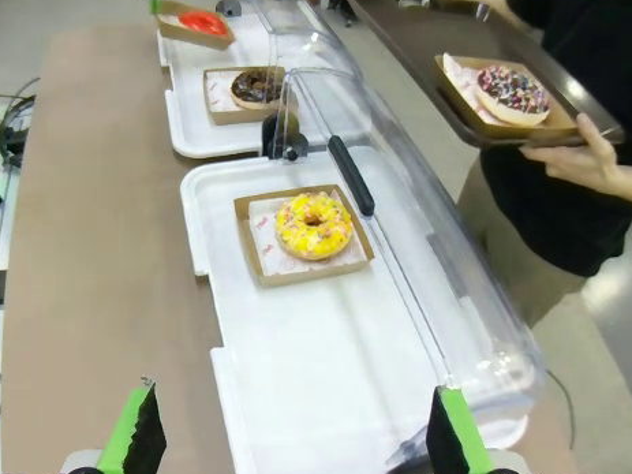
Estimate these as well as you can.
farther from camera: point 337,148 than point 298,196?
no
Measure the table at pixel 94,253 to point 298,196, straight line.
0.268 m
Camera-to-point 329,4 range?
3.149 m
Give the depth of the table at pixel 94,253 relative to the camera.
0.581 m
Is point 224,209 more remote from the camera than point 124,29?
no
